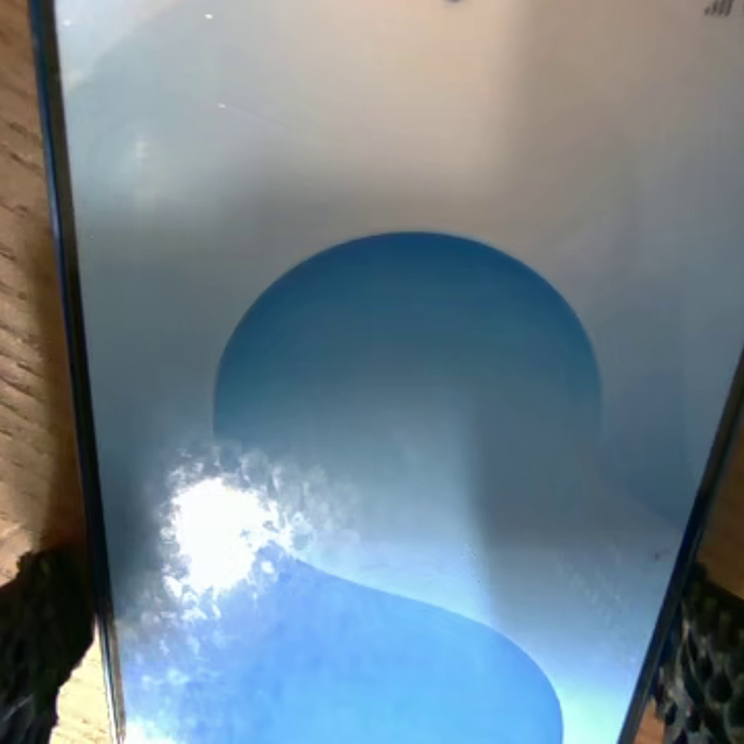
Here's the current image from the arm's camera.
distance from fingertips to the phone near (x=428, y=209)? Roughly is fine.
My estimate: 2 inches.

